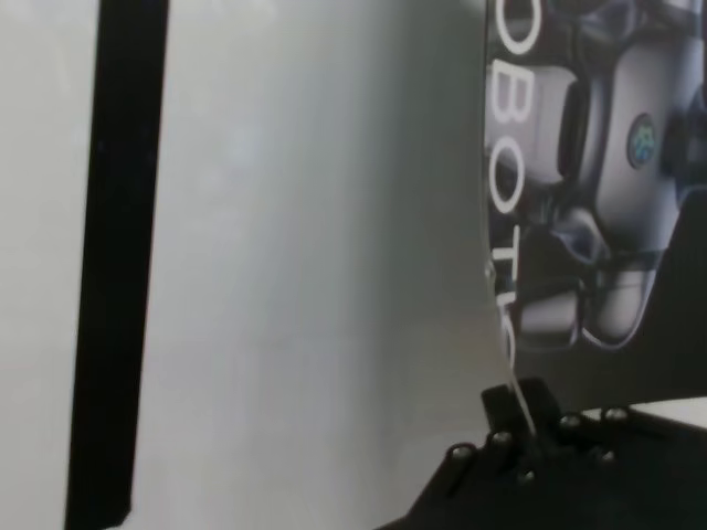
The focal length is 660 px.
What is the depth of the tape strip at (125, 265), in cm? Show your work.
Physical size ≈ 1.6 cm
Endpoints: (83, 262), (149, 267)
Size in pixels = sqrt((149 - 83)^2 + (267 - 262)^2) = 66 px
Distance = focal length * physical size / size in pixels = 660 * 1.6 / 66 = 16.0 cm
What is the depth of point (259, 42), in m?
0.17
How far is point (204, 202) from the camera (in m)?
0.17
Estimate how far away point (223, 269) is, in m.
0.18
